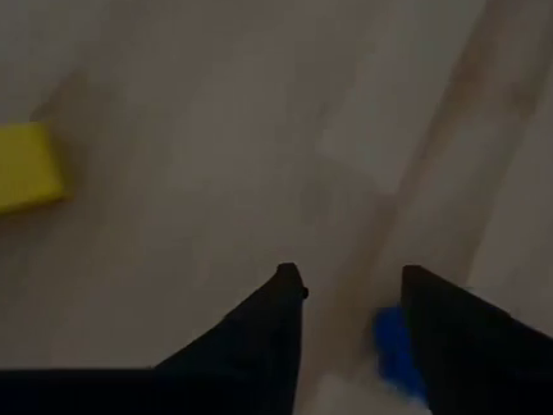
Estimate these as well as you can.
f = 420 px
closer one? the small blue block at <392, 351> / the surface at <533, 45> small blue block at <392, 351>
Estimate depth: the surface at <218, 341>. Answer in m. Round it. 0.07
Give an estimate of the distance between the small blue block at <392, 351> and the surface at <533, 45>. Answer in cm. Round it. 17
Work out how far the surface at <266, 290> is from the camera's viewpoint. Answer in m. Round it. 0.09
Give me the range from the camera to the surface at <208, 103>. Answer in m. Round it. 0.17
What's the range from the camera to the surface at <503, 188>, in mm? 197
